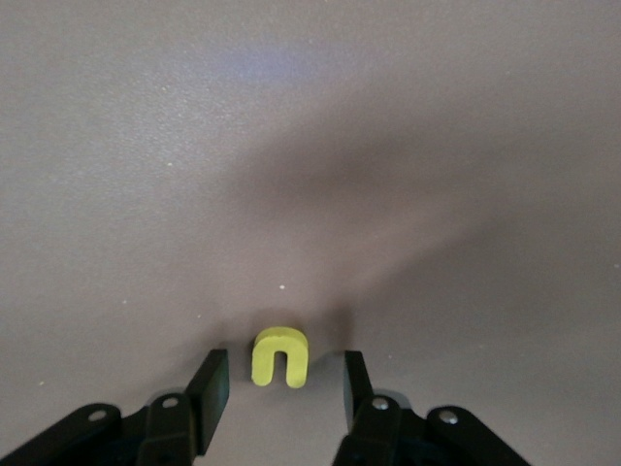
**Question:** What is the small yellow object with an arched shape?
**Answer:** It is a small yellow piece shaped like an upside-down U or a lowercase n.

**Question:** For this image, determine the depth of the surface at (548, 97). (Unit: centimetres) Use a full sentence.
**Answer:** Relative to the camera, the surface at (548, 97) sits at a depth of 14.0 centimetres.

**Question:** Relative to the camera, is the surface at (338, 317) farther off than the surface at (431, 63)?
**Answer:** Yep.

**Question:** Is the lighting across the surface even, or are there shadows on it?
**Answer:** Uneven, with soft shadows

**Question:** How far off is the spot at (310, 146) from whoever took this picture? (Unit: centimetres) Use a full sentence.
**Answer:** The range from the camera to the spot at (310, 146) is 14.3 centimetres.

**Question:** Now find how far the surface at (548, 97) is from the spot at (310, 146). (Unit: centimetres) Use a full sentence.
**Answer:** A string stretched from the spot at (310, 146) to the surface at (548, 97) would measure 9.1 centimetres.

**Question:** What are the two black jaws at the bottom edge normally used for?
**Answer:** Gripping and picking up objects

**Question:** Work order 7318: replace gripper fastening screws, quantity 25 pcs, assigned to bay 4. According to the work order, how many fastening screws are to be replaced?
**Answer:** 25 pcs

